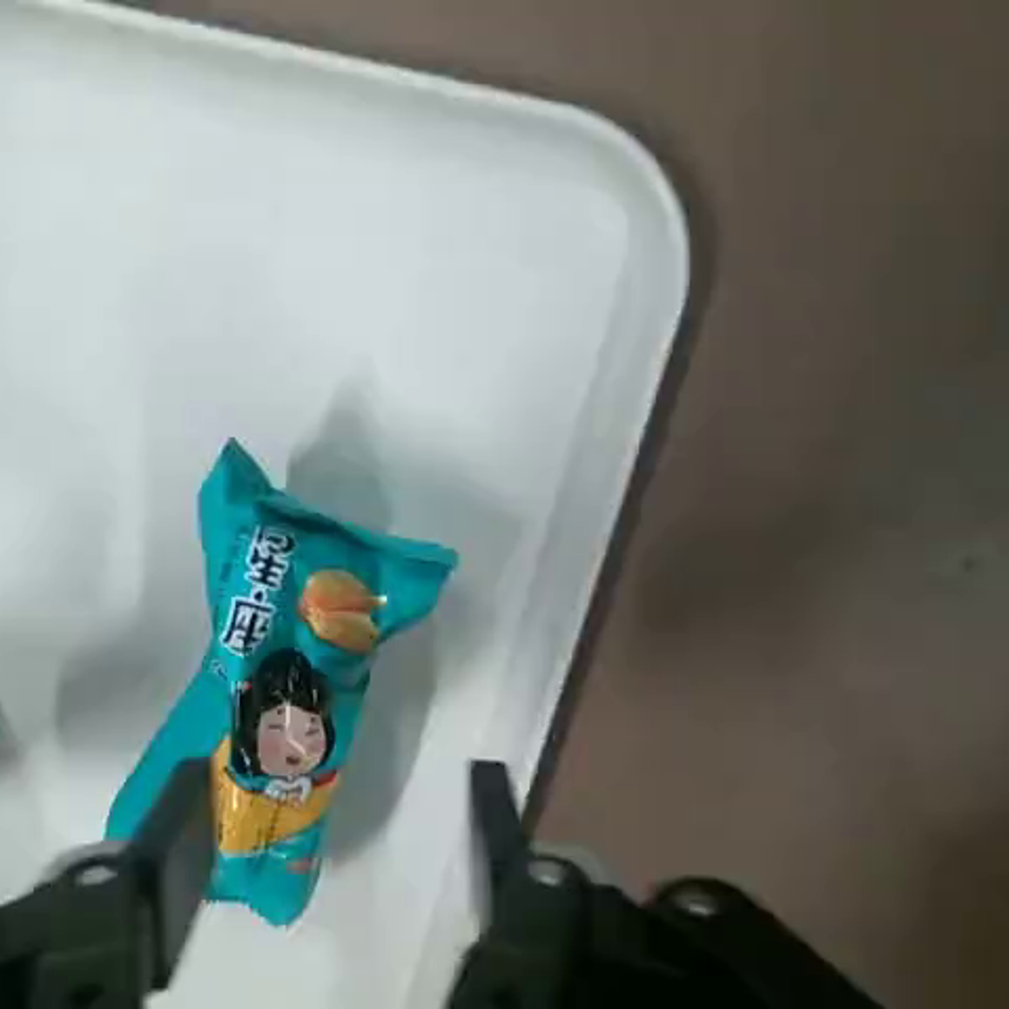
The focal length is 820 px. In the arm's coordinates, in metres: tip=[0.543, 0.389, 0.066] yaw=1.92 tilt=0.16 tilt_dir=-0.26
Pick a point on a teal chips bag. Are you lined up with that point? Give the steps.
Teal chips bag: at (286, 707)
Where the gripper would land: (362, 724)
Offset right in the image ~ -0.013 m
Offset up in the image ~ 0.010 m
Image right, in the arm's axes = (cos(yaw), sin(yaw)) = (cos(1.92), sin(1.92)) = (-0.342, 0.940)
Image up, in the arm's axes = (-sin(yaw), cos(yaw)) = (-0.940, -0.342)
Move = offset right * image right + offset up * image up = -0.013 * (-0.342, 0.940) + 0.010 * (-0.940, -0.342) = (-0.005, -0.016) m
New position = tip + move = (0.543, 0.389) + (-0.005, -0.016) = (0.538, 0.373) m
Length of the move = sqrt((-0.005)**2 + (-0.016)**2) = 0.017 m
Lined up (within 0.02 m)? 0.017 < 0.02, so yes
